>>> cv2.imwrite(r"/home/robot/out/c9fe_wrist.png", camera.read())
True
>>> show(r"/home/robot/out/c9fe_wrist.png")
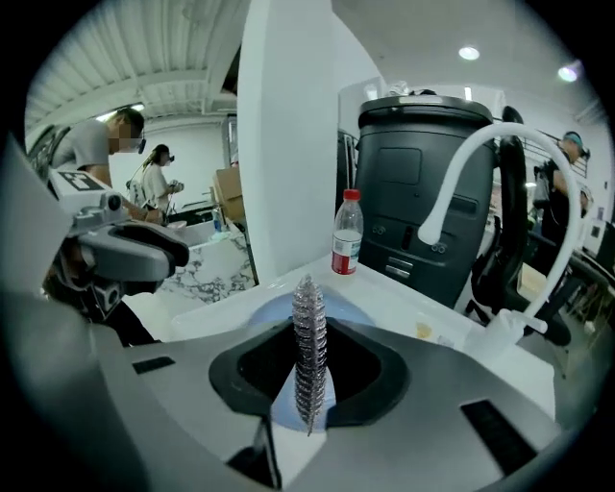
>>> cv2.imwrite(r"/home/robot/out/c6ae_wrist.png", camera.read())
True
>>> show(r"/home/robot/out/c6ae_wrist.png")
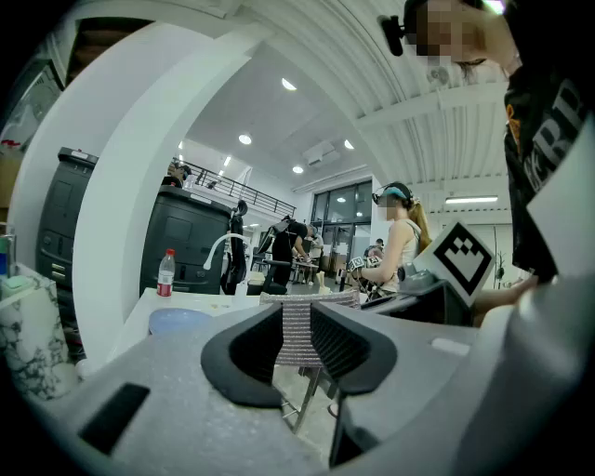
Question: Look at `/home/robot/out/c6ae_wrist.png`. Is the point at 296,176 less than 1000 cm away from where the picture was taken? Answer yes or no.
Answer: yes

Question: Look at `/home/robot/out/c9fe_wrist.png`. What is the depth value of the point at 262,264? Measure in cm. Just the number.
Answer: 48.1

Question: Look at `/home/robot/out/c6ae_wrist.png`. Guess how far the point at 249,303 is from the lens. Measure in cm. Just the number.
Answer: 69.4

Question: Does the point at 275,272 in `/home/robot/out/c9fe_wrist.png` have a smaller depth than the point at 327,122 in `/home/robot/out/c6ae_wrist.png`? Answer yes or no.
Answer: yes

